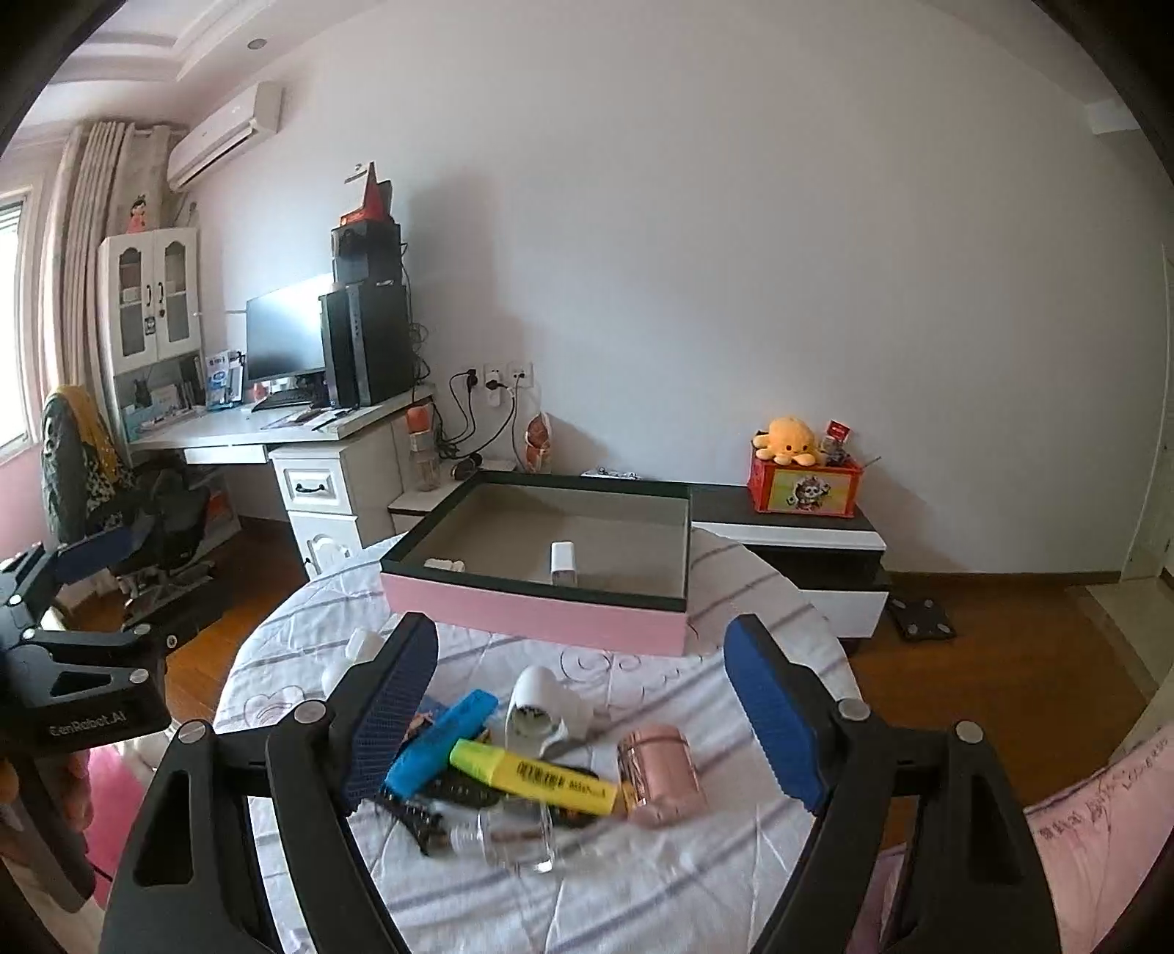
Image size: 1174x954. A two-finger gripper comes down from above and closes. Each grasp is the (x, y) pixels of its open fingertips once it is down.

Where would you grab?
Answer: [[603, 793], [704, 775]]

